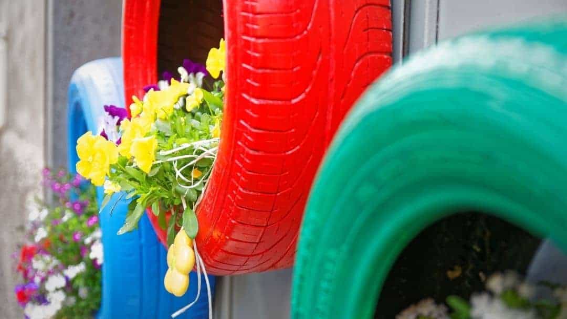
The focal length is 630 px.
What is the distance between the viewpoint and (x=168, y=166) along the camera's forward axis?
3.43 feet

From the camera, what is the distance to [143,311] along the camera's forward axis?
1.53m

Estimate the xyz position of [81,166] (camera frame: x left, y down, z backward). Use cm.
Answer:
(34, 1, -107)

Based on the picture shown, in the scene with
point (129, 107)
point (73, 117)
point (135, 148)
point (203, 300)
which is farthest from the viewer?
point (73, 117)

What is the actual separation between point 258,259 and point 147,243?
547mm

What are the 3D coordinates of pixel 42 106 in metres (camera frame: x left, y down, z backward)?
(1.06, -0.23, -2.77)

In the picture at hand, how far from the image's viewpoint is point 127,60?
142 centimetres

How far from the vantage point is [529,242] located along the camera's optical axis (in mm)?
546

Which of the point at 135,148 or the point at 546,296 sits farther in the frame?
the point at 135,148

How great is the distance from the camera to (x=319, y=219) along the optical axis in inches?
23.4

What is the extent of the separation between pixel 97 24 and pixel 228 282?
52.4 inches

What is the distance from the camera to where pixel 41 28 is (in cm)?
266

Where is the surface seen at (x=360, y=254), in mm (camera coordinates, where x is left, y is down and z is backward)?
(-69, 85, -564)

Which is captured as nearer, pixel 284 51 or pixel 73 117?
pixel 284 51

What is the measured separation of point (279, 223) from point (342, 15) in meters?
0.31

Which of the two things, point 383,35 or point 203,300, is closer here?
point 383,35

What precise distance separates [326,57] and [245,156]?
0.56 feet

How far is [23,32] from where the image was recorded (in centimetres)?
302

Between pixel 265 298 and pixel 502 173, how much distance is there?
110 cm

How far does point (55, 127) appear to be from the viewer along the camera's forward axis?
2.71m

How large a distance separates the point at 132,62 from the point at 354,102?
725mm

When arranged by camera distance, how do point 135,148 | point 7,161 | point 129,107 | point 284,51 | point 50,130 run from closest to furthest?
point 284,51
point 135,148
point 129,107
point 50,130
point 7,161

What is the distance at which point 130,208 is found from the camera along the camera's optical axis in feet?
3.66
